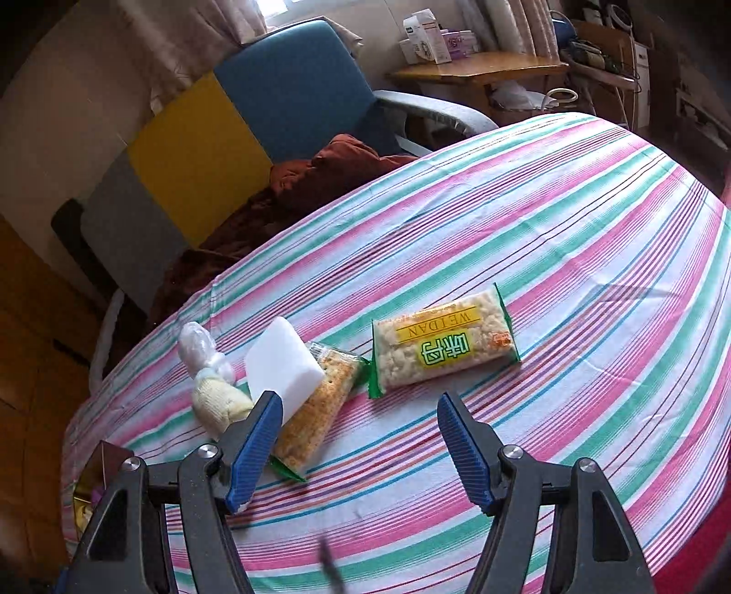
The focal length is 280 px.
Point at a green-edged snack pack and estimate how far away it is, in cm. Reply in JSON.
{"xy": [458, 335], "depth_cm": 17.8}
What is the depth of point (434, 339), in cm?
18.4
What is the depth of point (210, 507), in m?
0.050
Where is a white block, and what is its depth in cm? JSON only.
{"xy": [278, 362], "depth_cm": 20.0}
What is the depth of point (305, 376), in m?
0.180
